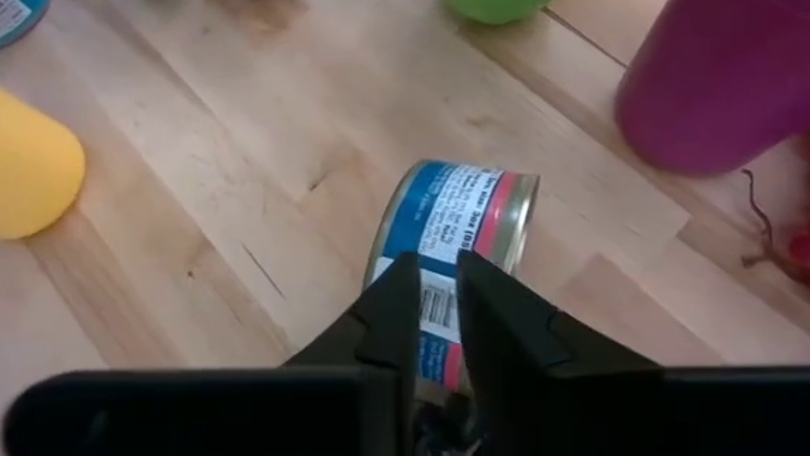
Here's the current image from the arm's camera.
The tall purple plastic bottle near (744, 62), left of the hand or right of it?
Horizontally, the tall purple plastic bottle near (744, 62) is offset from the gripper to the right.
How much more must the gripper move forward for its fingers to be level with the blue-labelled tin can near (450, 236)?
For the fingertips to be even with the blue-labelled tin can near (450, 236), the arm must advance 3.2 cm.
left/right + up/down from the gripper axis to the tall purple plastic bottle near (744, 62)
To line the gripper up with the tall purple plastic bottle near (744, 62) in its own frame, it should move 10.0 cm right and 4.5 cm up.
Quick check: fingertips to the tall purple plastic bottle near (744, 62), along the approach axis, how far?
The axial distance from the jaws to the tall purple plastic bottle near (744, 62) is 5.8 cm.
